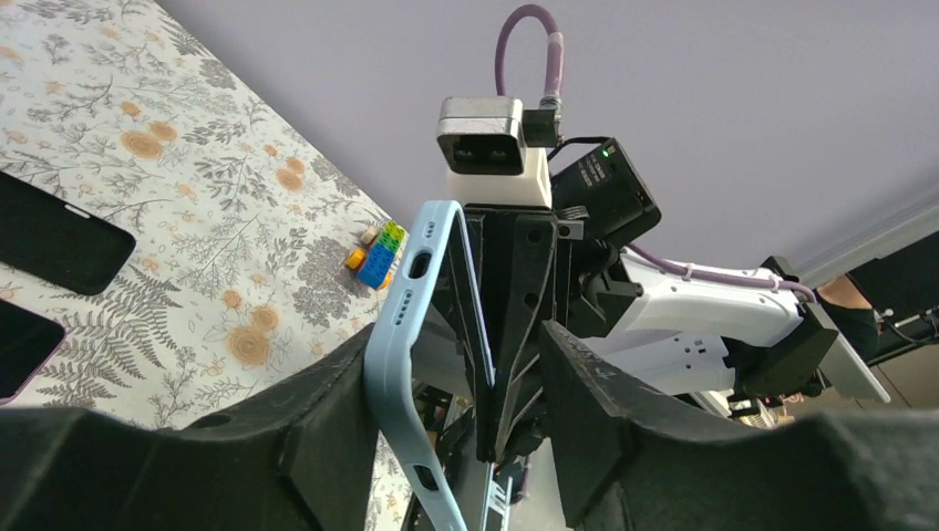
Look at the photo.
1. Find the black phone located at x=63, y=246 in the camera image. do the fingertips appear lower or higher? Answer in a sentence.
In the camera image, the fingertips appear lower than the black phone located at x=63, y=246.
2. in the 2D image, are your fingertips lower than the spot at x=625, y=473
No.
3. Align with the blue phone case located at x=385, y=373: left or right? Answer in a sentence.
The lateral correction needed for the blue phone case located at x=385, y=373 is to the left.
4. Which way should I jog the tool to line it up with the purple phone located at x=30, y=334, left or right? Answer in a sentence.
The side of the gripper that the purple phone located at x=30, y=334 is on is the left.
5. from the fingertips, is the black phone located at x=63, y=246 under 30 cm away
no
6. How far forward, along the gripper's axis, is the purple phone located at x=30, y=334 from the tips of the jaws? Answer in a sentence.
To be level with the purple phone located at x=30, y=334, the gripper must still advance 10.8 cm.
